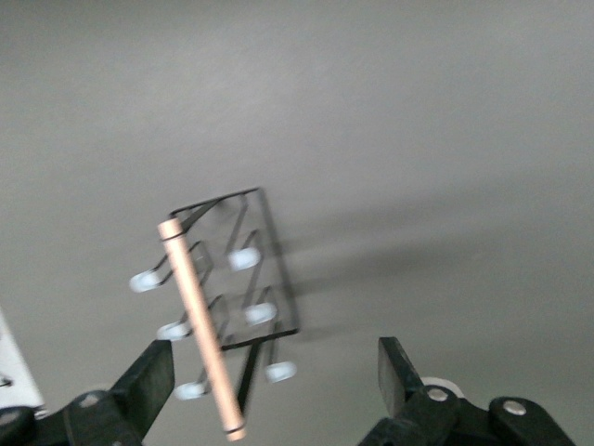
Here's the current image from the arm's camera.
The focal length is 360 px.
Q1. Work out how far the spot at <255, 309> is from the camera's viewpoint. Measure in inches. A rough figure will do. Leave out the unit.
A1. 16

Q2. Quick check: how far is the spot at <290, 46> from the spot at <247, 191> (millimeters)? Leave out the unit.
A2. 194

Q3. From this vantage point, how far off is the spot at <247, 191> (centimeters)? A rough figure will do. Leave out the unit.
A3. 50

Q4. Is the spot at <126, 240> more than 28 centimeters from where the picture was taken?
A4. yes

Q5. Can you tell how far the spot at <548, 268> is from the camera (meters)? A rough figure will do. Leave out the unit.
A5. 0.52

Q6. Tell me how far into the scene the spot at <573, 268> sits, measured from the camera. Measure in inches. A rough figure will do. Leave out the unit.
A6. 20

